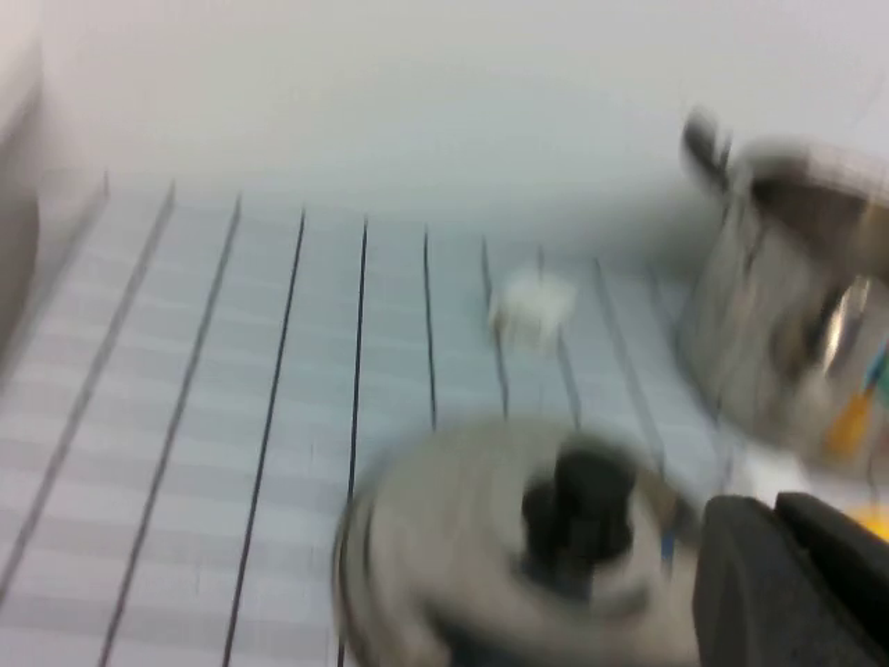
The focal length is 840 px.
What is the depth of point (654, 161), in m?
0.68
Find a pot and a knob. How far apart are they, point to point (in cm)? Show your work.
Pot: at (785, 320), depth ~ 51.7 cm
Knob: at (575, 513), depth ~ 36.6 cm
Difference across the image ~ 17.6 cm
Depth difference = 51.7 - 36.6 = 15.1 cm
Distance = sqrt(difference across the image**2 + depth difference**2) = sqrt(17.6**2 + 15.1**2) = 23.2 cm
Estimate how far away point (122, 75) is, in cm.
61.0
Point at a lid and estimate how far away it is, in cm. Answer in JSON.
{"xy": [510, 542], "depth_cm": 38.4}
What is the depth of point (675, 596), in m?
0.38
